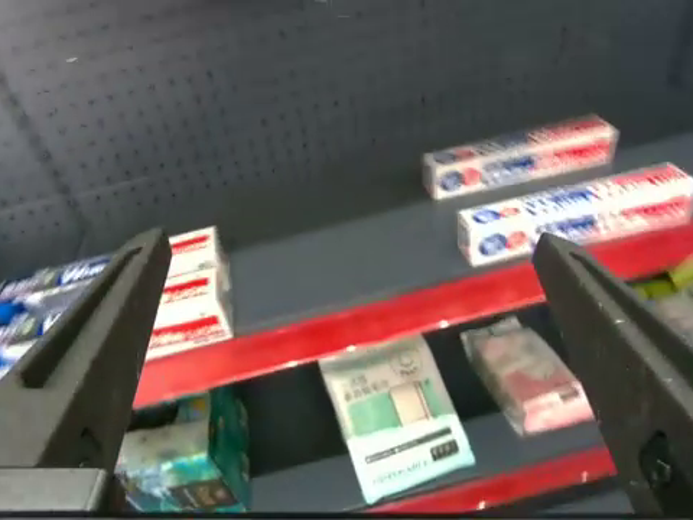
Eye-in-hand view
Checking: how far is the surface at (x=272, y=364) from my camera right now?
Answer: about 433 mm
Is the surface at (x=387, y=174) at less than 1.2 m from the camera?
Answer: yes
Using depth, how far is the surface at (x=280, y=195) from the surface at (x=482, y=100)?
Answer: about 314 mm
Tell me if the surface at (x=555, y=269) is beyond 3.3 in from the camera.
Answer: yes
